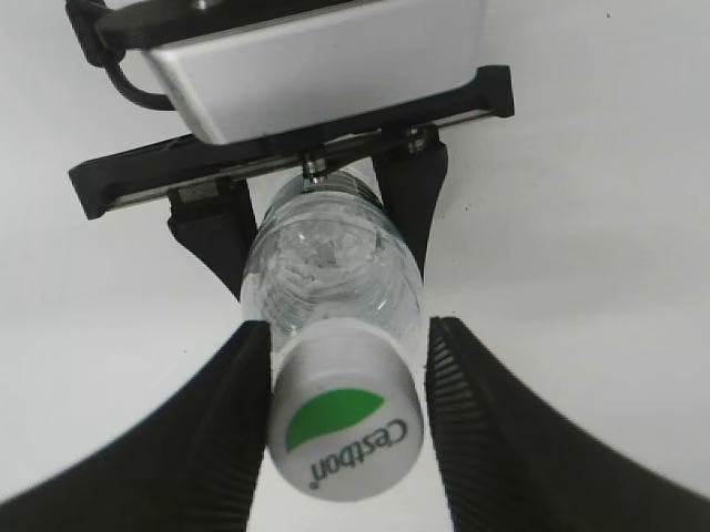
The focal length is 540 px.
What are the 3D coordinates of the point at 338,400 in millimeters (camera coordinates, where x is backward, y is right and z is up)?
(-97, -3, -27)

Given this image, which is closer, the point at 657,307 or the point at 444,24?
the point at 444,24

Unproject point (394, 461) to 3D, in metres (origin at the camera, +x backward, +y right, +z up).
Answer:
(-0.100, 0.007, -0.039)

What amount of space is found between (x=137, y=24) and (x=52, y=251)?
21.1 centimetres

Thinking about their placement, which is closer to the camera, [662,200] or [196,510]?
[196,510]

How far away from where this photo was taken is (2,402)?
28.2 cm

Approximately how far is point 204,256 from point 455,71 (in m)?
0.12

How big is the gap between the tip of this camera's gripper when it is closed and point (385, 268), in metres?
0.03

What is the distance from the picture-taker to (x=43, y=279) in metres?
0.28

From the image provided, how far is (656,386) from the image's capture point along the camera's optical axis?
0.935 feet

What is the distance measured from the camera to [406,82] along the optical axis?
0.11 metres

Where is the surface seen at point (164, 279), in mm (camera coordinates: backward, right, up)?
(-276, -98, -17)

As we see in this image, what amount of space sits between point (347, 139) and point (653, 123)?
171mm

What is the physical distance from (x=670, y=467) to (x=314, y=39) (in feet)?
0.98

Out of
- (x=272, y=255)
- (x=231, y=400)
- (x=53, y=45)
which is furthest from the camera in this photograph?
(x=53, y=45)

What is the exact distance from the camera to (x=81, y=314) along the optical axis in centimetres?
27.7

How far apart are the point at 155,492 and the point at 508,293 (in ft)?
0.78

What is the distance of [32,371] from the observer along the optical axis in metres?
0.28

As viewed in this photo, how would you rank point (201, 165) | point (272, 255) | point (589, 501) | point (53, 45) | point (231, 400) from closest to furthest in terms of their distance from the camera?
point (589, 501)
point (231, 400)
point (272, 255)
point (201, 165)
point (53, 45)

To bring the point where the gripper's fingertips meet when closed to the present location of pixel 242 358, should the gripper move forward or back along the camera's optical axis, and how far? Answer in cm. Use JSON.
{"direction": "back", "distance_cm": 2.4}

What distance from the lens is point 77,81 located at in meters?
0.26

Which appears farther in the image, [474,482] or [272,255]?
[272,255]

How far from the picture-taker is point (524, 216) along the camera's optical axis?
0.27 metres

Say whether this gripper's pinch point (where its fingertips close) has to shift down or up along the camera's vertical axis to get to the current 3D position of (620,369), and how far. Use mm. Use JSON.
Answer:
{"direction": "down", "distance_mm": 38}

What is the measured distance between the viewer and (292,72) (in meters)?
0.10

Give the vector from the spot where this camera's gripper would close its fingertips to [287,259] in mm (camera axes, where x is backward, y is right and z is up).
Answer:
(-27, -18, 22)

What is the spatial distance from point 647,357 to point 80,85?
1.030 ft
